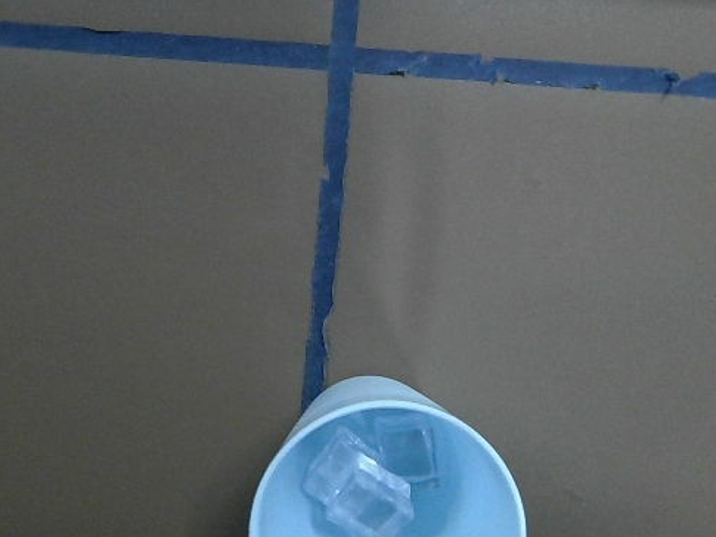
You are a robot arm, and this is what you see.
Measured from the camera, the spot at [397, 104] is twenty-six centimetres away.
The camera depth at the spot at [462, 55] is twenty-six centimetres.
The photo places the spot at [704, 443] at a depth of twenty-eight centimetres.
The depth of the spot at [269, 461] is twenty-seven centimetres.
